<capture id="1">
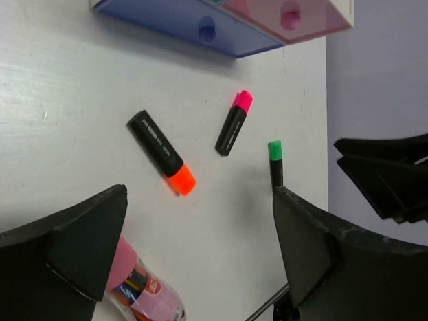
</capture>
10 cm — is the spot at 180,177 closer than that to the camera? No.
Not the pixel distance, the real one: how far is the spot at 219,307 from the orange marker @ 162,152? About 24.5 cm apart.
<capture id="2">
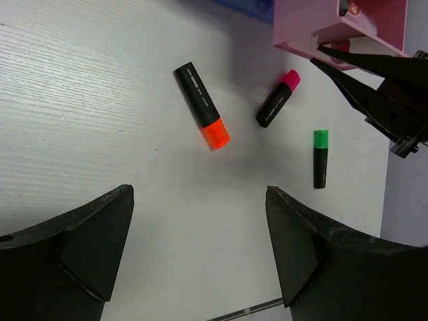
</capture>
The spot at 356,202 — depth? Its depth is about 59.8 cm.
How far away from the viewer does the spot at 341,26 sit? Its depth is about 23.4 cm.
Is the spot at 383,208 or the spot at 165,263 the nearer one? Going with the spot at 165,263.
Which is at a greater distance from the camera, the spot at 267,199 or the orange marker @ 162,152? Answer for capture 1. The spot at 267,199 is further.
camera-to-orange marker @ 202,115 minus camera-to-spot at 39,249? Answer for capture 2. The orange marker @ 202,115 is farther by 25.0 cm.
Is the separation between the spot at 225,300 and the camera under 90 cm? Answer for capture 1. Yes.
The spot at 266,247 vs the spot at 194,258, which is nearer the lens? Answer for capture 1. Should be the spot at 194,258.
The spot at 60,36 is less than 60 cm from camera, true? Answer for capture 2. Yes.
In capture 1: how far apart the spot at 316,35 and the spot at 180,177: About 24.2 cm, straight-line.
